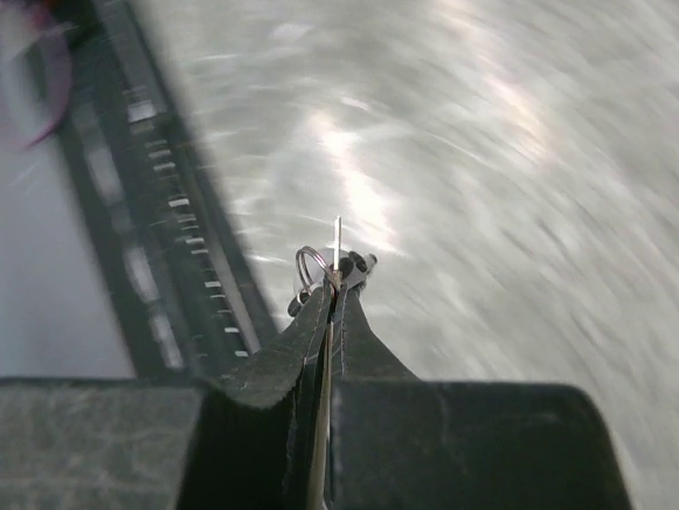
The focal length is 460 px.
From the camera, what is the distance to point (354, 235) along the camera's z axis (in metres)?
0.332

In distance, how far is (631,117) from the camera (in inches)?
10.26

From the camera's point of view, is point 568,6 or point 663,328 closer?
point 663,328

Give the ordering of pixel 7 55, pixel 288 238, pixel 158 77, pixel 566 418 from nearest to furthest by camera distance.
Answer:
pixel 566 418
pixel 288 238
pixel 158 77
pixel 7 55

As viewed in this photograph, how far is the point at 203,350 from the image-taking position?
381 mm

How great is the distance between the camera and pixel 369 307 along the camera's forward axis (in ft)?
1.066

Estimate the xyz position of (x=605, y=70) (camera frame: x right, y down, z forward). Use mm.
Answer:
(160, -110, 266)

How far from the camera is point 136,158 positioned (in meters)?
0.421

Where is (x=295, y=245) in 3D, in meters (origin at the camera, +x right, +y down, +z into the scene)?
(-0.034, -0.008, 0.352)

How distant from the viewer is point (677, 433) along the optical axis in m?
0.248

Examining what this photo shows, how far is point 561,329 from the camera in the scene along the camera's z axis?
0.273m

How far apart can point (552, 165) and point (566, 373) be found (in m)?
0.126

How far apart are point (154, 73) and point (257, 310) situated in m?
0.243

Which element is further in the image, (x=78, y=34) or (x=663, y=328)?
(x=78, y=34)

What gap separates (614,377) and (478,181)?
141 millimetres

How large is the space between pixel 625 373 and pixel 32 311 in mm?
524

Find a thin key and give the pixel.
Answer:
(338, 243)

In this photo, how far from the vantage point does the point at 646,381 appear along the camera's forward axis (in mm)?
255
